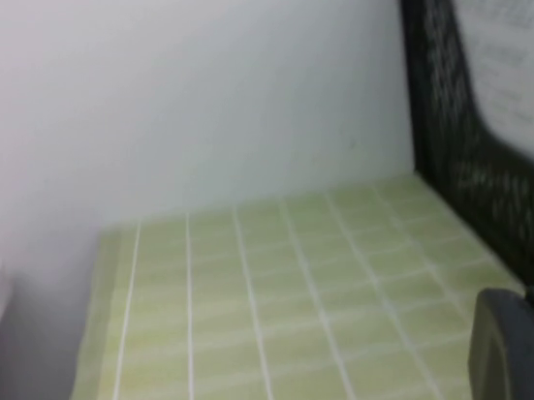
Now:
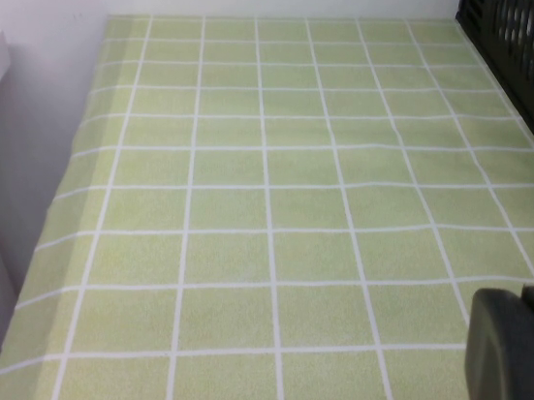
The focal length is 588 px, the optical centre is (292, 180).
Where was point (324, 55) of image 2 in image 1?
[301, 230]
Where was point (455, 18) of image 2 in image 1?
[414, 173]
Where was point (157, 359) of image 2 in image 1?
out of view
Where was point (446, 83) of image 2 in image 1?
[417, 237]
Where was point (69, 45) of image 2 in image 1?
[65, 265]
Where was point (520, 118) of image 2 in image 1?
[492, 257]
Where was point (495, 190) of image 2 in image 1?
hidden
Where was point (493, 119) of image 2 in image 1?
[468, 264]
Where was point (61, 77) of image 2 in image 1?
[60, 296]
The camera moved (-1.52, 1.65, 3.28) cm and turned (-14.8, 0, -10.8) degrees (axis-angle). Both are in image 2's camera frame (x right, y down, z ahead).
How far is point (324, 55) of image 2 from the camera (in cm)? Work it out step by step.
Match in image 1: (301, 230)
Lens distortion: small
With the camera's turn undone = (301, 230) rotated by (14.8, 0, 10.8) degrees = (306, 79)
Shift in y = 79 − 55 = 24 px
Pixels from centre = 79 − 180 = -101 px
Depth = (focal length × move down − pixels from centre × move ahead) ÷ shift = (588 × 1.65 − (-101) × 3.28) ÷ 24 = (970.2 − (-331.28)) ÷ 24 = 1301.48 ÷ 24 = 54.2 cm
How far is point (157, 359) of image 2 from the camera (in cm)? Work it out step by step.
Match in image 1: out of view, so can't triangulate
Depth by eye ≈ 28.1 cm
